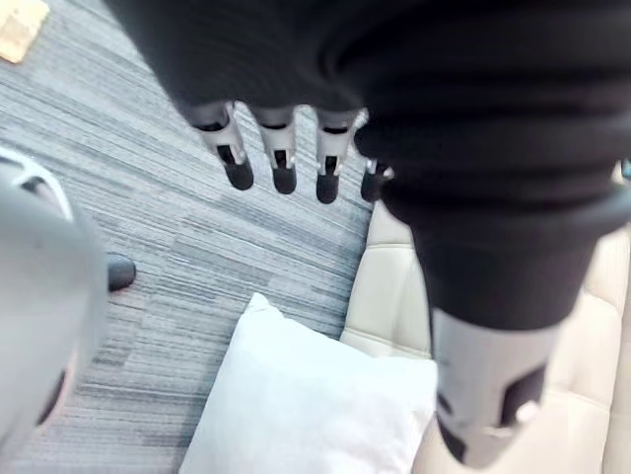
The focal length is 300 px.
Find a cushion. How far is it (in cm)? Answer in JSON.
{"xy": [299, 402], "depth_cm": 41.7}
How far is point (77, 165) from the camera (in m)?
0.466
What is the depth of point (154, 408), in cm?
51.3
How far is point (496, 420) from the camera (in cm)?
7.5
